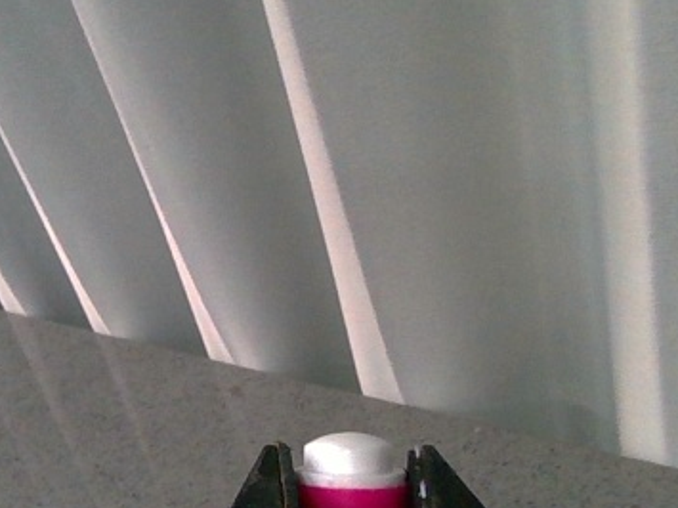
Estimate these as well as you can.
1. What's the depth of point <426, 302> in this frame?
Options: 52.5 inches | 91.6 inches | 30.1 inches | 17.2 inches
17.2 inches
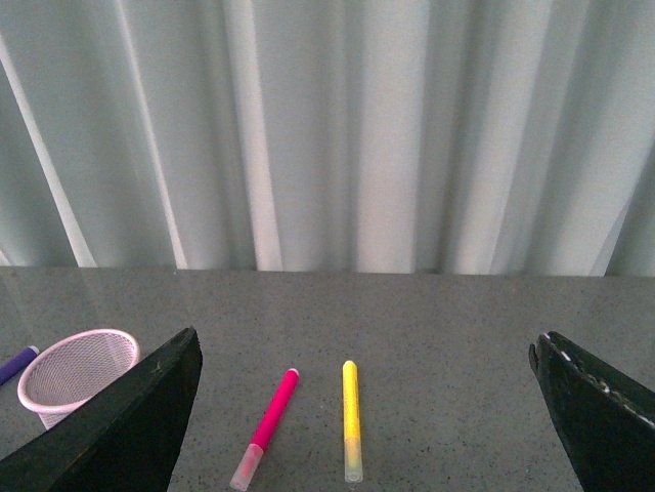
2. What's the depth of point <337, 306> in this frame?
Options: 22.4 inches | 10.9 inches
22.4 inches
